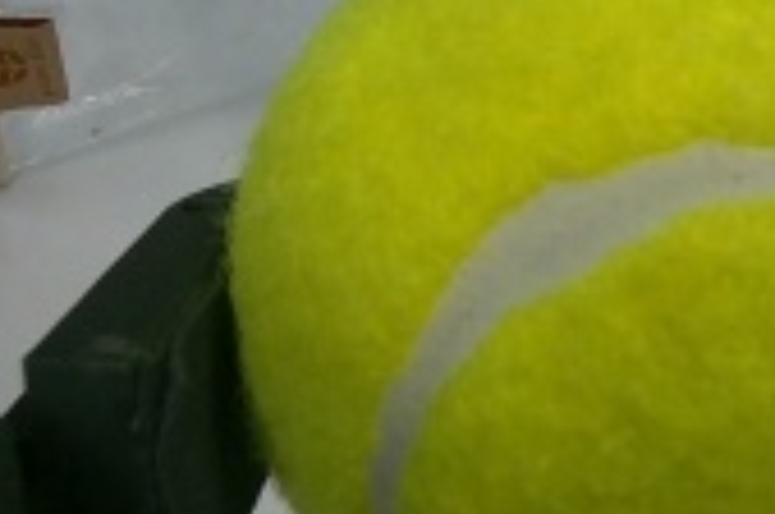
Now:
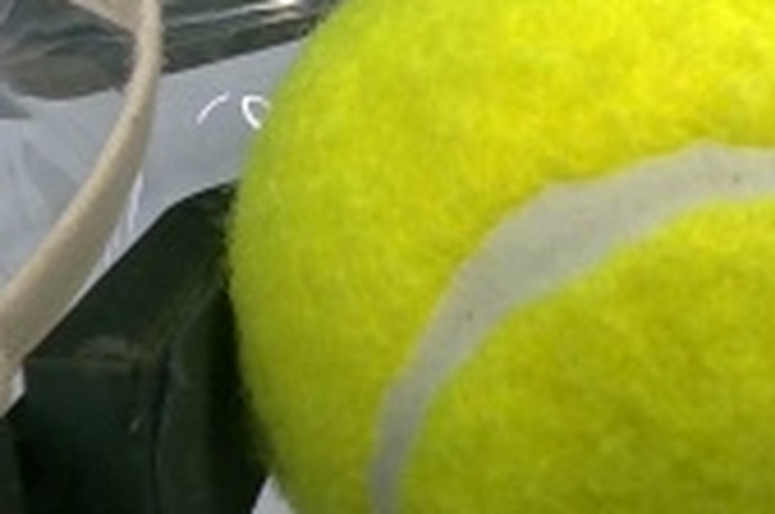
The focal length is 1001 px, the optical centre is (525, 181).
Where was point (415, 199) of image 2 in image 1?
moved
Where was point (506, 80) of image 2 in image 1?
moved
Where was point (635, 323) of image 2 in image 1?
moved
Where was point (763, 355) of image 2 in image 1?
moved
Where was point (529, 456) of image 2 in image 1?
moved
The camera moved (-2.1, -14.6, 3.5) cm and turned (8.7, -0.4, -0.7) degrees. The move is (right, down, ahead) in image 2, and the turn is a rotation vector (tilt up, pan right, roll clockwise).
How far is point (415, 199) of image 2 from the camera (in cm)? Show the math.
In image 1: it moved, so can't triangulate
Estimated depth ≈ 6.4 cm
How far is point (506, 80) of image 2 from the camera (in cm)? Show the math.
In image 1: it moved, so can't triangulate
Estimated depth ≈ 6.3 cm
